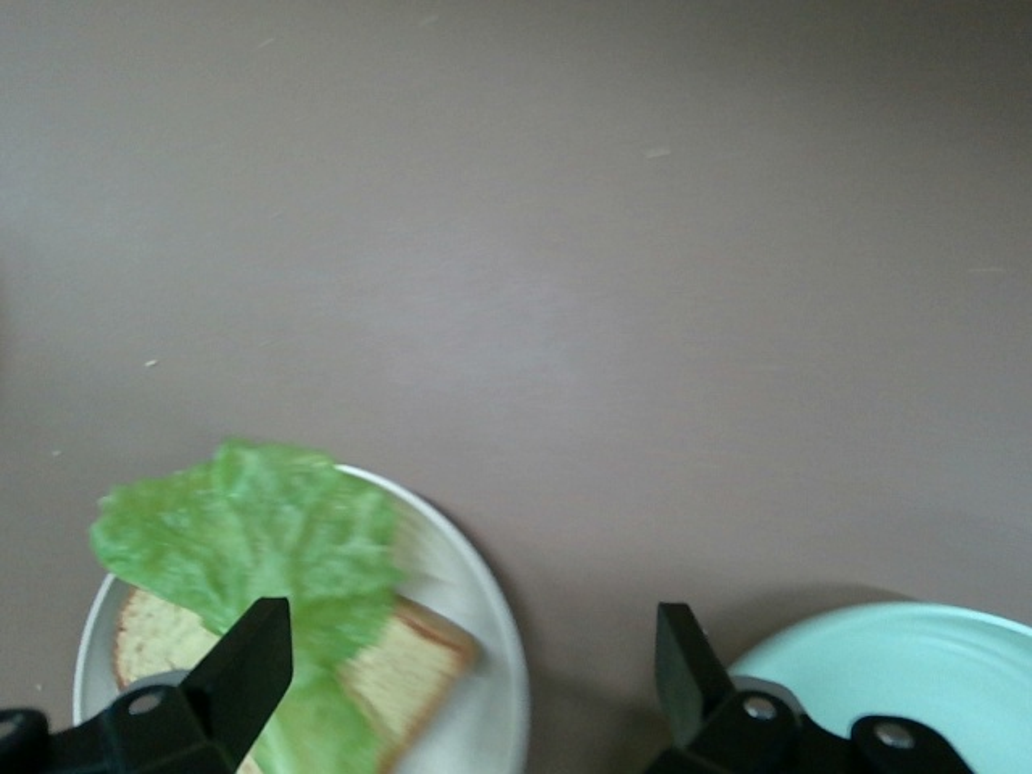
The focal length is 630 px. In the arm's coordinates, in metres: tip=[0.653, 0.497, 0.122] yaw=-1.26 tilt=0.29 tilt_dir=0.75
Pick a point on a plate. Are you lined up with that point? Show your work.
Plate: at (478, 732)
Spot straight below the gripper: (528, 559)
Error right in the image ~ -0.022 m
Error up in the image ~ -0.072 m
Image right, in the arm's axes = (cos(yaw), sin(yaw)) = (cos(-1.26), sin(-1.26)) = (0.306, -0.952)
Image up, in the arm's axes = (-sin(yaw), cos(yaw)) = (0.952, 0.306)
Move = error right * image right + error up * image up = -0.022 * (0.306, -0.952) + (-0.072) * (0.952, 0.306) = (-0.075, -0.001) m
Target = tip + move = (0.653, 0.497) + (-0.075, -0.001) = (0.578, 0.496) m
Length of the move = sqrt((-0.075)**2 + (-0.001)**2) = 0.075 m
Lined up (within 0.02 m)? 0.075 >= 0.02, so no
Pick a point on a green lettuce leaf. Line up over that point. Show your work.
Green lettuce leaf: at (249, 524)
Spot straight below the gripper: (528, 559)
Error right in the image ~ -0.103 m
Error up in the image ~ 0.019 m
Image right, in the arm's axes = (cos(yaw), sin(yaw)) = (cos(-1.26), sin(-1.26)) = (0.306, -0.952)
Image up, in the arm's axes = (-sin(yaw), cos(yaw)) = (0.952, 0.306)
Move = error right * image right + error up * image up = -0.103 * (0.306, -0.952) + 0.019 * (0.952, 0.306) = (-0.013, 0.104) m
Target = tip + move = (0.653, 0.497) + (-0.013, 0.104) = (0.640, 0.601) m
Length of the move = sqrt((-0.013)**2 + 0.104**2) = 0.105 m
Lined up before moving (within 0.02 m)? 0.105 >= 0.02, so no
